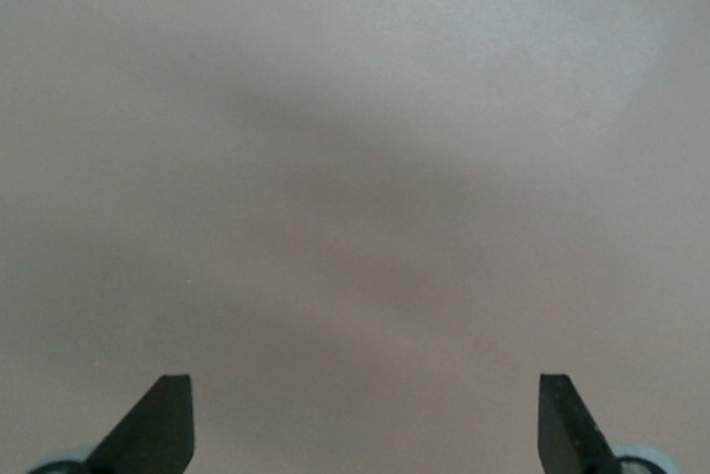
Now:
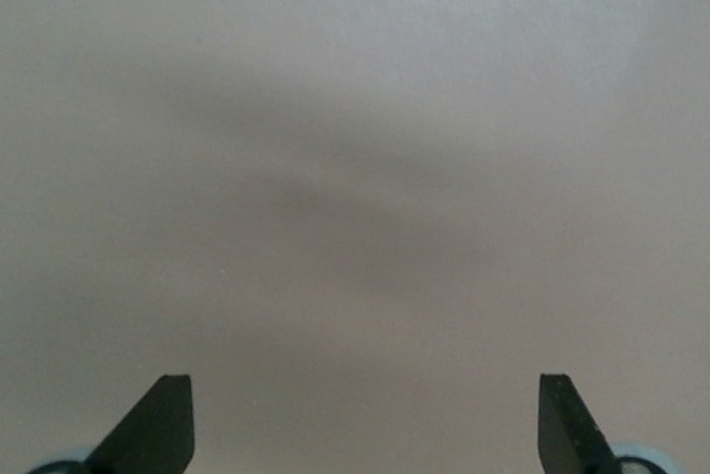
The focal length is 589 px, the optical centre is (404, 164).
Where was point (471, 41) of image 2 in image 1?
[458, 88]
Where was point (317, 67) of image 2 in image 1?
[305, 96]
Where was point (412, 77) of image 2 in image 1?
[396, 117]
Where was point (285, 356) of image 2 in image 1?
[243, 373]
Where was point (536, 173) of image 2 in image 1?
[509, 224]
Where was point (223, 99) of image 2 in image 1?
[211, 116]
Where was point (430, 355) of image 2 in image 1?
[386, 390]
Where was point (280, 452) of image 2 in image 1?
[228, 467]
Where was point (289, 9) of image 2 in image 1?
[285, 38]
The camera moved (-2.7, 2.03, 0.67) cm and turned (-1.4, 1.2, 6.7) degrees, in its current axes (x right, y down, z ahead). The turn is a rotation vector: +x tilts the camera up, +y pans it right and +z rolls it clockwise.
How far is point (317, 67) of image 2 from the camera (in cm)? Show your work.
Match in image 1: (305, 96)
Lens distortion: small
With the camera's turn undone = (305, 96) rotated by (1.4, -1.2, -6.7) degrees = (284, 94)
Disparity in x = 284 - 317 = -33 px
Pixels from centre = 284 - 404 = -120 px
Depth = (focal length * move right - pixels from centre * move ahead) / disparity = (589 * (-2.7) - (-120) * 0.67) / (-33) = (-1590.3 - (-80.4)) / (-33) = -1509.9 / (-33) = 45.8 cm
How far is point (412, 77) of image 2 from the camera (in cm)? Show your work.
Match in image 1: (396, 117)
Lens distortion: small
With the camera's turn undone = (396, 117) rotated by (1.4, -1.2, -6.7) degrees = (377, 104)
Disparity in x = 377 - 412 = -35 px
Pixels from centre = 377 - 404 = -27 px
Depth = (focal length * move right - pixels from centre * move ahead) / disparity = (589 * (-2.7) - (-27) * 0.67) / (-35) = (-1590.3 - (-18.09)) / (-35) = -1572.21 / (-35) = 44.9 cm
